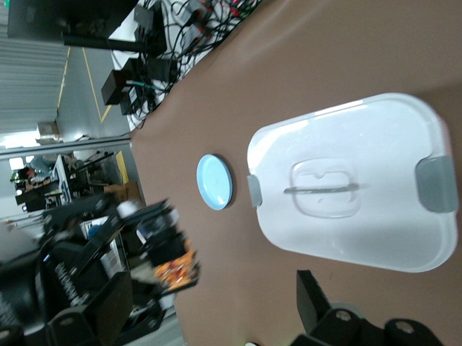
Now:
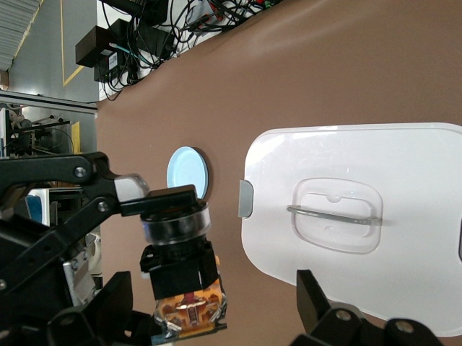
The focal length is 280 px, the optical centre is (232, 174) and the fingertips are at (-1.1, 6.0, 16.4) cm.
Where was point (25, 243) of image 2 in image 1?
[79, 249]
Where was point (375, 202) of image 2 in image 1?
[350, 171]
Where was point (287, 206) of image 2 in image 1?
[285, 189]
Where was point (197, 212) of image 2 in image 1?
[168, 213]
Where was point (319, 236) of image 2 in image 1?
[316, 208]
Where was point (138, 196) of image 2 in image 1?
[132, 212]
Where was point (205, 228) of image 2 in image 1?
[175, 221]
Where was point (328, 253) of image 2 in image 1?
[326, 221]
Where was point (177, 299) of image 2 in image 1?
[165, 265]
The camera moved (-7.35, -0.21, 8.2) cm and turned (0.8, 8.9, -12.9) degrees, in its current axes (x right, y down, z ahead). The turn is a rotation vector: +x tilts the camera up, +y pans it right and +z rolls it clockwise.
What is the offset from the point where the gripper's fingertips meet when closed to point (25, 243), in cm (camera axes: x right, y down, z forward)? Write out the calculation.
In image 1: (79, 249)
Lens distortion: small
Corrected for the turn = (79, 249) rotated by (-0.8, -8.9, 12.9) degrees = (1, 216)
Shift in y = 216 - 243 = -27 px
Pixels from centre = 216 - 174 = 42 px
Depth = (focal length * move down - pixels from centre * move ahead) / shift = (280 * (-0.21) - 42 * 8.2) / (-27) = (-58.8 - 344.4) / (-27) = -403.2 / (-27) = 14.9 cm
Right of the camera ≈ -11.2 cm
Down from the camera ≈ 3.7 cm
From the fingertips = (right, down, depth) - fingertips = (-11.2, 3.7, 14.9) - (-1.1, 6.0, 16.4) = (-10.1, -2.3, -1.5) cm
Between the fingers? no
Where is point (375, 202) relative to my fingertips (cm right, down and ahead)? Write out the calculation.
In image 1: (350, 171)
Lens distortion: small
Corrected for the turn = (350, 171) rotated by (-0.8, -8.9, 12.9) degrees = (299, 195)
Shift in x = 299 - 375 = -76 px
Pixels from centre = 299 - 232 = 67 px
Depth = (focal length * move right - pixels from centre * move ahead) / shift = (280 * (-7.35) - 67 * 8.2) / (-76) = (-2058 - 549.4) / (-76) = -2607.4 / (-76) = 34.3 cm
Right of the camera ≈ 17.7 cm
Down from the camera ≈ 3.5 cm
From the fingertips = (right, down, depth) - fingertips = (17.7, 3.5, 34.3) - (-1.1, 6.0, 16.4) = (18.8, -2.5, 17.9) cm
Between the fingers? no
